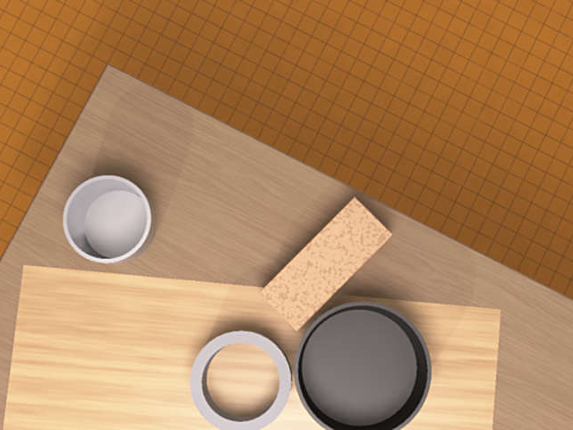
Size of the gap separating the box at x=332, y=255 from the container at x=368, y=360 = 0.5 cm
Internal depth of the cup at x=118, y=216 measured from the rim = 5.9 cm
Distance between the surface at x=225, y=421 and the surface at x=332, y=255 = 19.1 cm
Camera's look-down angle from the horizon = 84°
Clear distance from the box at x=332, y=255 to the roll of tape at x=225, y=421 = 2.4 cm
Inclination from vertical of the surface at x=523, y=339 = 90°
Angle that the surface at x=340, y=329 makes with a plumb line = 90°
